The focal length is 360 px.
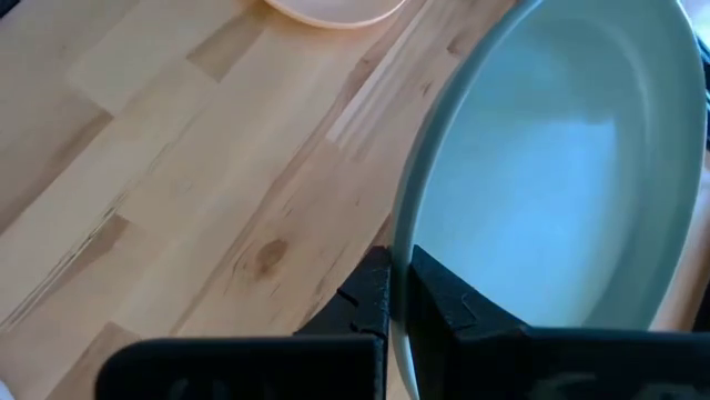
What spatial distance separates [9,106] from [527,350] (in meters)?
0.344

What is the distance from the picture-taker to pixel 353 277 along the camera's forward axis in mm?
82

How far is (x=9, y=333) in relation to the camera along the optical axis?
0.783 ft

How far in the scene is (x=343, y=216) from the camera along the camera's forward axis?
1.037 ft

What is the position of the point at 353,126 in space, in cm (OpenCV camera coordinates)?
(-0.8, -6.7, 32.5)

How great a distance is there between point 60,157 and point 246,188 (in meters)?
0.129

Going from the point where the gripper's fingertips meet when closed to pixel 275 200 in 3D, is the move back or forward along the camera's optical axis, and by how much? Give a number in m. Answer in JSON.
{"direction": "forward", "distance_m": 0.190}

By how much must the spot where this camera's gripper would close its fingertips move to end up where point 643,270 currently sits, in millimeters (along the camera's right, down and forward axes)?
(134, 17, 74)

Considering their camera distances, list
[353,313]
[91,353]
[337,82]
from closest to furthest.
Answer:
[353,313], [91,353], [337,82]

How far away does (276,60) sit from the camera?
0.308 metres

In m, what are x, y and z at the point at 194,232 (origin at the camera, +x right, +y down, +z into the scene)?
(-0.129, 0.025, 0.278)

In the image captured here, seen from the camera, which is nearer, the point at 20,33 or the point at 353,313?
the point at 353,313

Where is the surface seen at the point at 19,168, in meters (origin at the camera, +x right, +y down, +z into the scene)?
(-0.236, -0.022, 0.246)

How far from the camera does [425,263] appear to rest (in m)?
0.092

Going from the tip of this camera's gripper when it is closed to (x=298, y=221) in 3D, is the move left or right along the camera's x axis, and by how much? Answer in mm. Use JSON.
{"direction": "left", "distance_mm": 63}

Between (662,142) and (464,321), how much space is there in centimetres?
17.6

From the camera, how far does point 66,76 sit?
259mm

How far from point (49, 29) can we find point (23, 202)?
0.125 meters

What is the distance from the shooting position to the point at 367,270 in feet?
0.282

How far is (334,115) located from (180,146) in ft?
0.421

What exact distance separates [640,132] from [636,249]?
60 millimetres

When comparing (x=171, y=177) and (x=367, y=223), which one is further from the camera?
(x=367, y=223)

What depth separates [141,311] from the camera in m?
0.263

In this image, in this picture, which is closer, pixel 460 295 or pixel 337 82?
pixel 460 295

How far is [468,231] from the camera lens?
0.419 ft

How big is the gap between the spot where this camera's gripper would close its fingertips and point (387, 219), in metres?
0.218

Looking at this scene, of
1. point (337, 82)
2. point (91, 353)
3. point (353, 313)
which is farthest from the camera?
point (337, 82)
